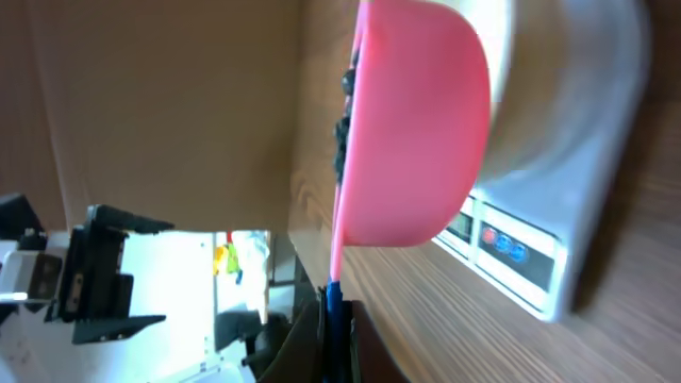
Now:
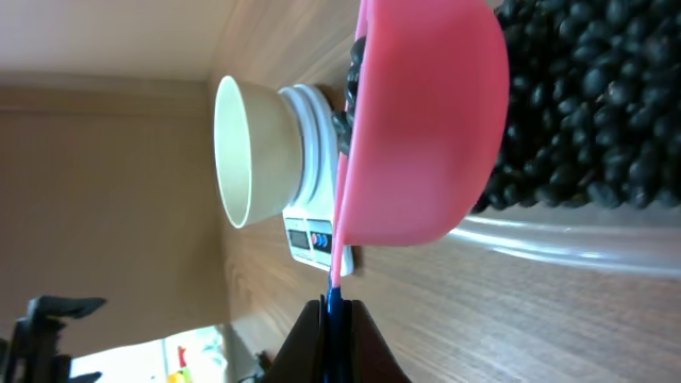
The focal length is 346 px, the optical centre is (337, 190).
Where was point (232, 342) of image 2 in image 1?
[277, 235]
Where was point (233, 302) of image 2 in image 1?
[294, 215]
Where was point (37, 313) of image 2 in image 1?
[95, 225]
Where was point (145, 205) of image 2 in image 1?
[216, 91]
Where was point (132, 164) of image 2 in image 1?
[206, 39]
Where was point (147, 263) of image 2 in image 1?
[212, 156]
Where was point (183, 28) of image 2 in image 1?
out of view
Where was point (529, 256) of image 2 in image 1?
out of view
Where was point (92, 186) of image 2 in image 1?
[161, 58]
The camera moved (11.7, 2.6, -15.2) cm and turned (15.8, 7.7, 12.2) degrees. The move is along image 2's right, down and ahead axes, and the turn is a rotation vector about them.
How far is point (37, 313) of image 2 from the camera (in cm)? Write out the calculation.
In image 1: (95, 225)
Lens distortion: small
Without the rotation = (95, 225) rotated by (-15.8, -7.7, -12.2) degrees = (16, 407)
Disparity in y = 407 - 313 = 94 px
Pixels from centre = 407 - 190 = 217 px
Depth = (focal length * move down - pixels from centre * move ahead) / disparity = (346 * 2.6 - 217 * (-15.2)) / 94 = (899.6 - (-3298.4)) / 94 = 4198 / 94 = 44.7 cm
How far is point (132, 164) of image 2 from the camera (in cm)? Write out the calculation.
In image 1: (206, 39)
Lens distortion: small
Without the rotation = (206, 39) rotated by (-15.8, -7.7, -12.2) degrees = (141, 171)
Disparity in x = 141 - 132 = 9 px, too small to triangulate
Estimated depth ≈ 101.0 cm
